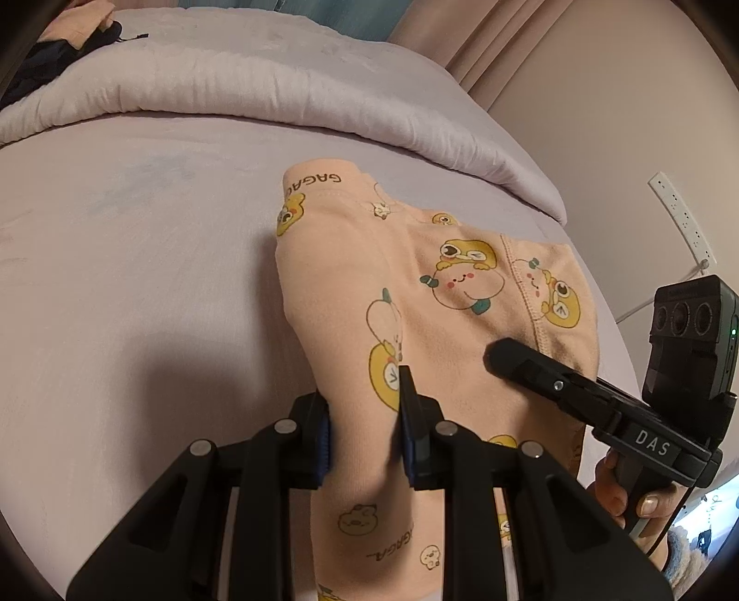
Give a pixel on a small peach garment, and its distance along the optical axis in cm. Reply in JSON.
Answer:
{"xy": [444, 296], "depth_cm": 15.9}

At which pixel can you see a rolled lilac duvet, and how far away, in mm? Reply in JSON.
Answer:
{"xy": [259, 88], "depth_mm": 249}

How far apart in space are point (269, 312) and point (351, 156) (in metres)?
0.229

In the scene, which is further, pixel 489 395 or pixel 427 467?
pixel 489 395

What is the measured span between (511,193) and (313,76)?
47.3 cm

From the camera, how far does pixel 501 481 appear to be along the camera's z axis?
0.062m

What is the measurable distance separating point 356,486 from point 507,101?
4.575ft

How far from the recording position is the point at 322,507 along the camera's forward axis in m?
0.078

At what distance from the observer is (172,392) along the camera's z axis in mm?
113

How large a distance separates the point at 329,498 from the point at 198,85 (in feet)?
1.263

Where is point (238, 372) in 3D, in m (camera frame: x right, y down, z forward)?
(-0.070, 0.037, 0.137)

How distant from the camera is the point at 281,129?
0.919 feet

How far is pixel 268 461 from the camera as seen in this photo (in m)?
0.060

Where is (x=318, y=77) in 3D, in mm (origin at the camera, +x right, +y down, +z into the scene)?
(-66, -282, 275)

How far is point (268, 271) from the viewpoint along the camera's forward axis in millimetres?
178

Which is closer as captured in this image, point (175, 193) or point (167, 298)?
point (167, 298)

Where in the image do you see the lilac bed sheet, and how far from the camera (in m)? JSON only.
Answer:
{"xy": [139, 259], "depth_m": 0.134}

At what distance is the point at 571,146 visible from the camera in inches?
30.40

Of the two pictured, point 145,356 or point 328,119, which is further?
point 328,119

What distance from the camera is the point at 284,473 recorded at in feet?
0.205

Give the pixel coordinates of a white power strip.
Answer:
(679, 217)
